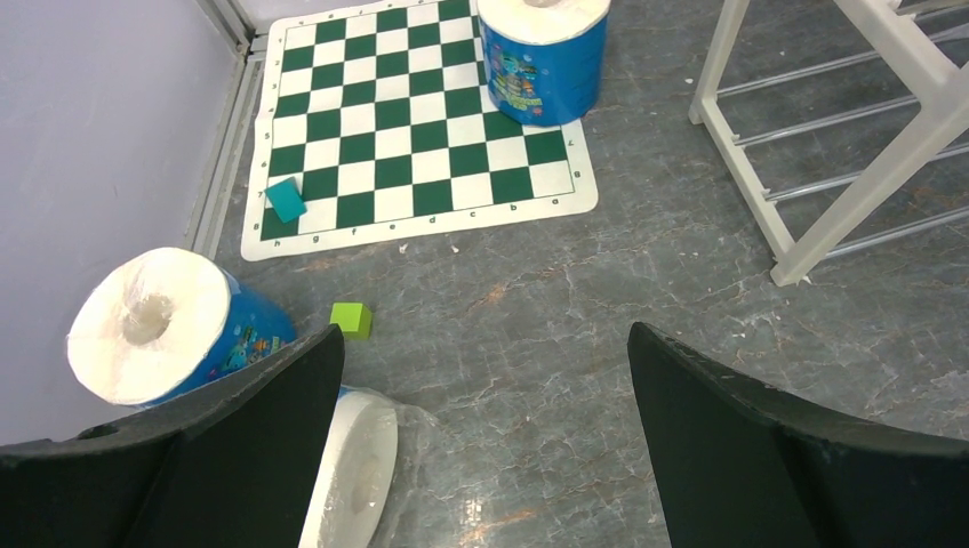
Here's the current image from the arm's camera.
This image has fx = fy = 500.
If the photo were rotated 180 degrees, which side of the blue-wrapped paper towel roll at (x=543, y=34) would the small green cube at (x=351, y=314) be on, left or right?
Right
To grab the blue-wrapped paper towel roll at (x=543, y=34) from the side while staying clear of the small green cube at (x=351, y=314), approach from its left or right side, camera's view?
Right
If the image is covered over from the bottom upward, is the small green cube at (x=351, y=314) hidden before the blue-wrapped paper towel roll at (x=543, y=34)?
Yes
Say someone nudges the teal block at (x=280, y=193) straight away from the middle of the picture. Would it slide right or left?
Left
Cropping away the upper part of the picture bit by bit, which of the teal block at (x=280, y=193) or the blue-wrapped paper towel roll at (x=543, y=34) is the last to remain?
The teal block
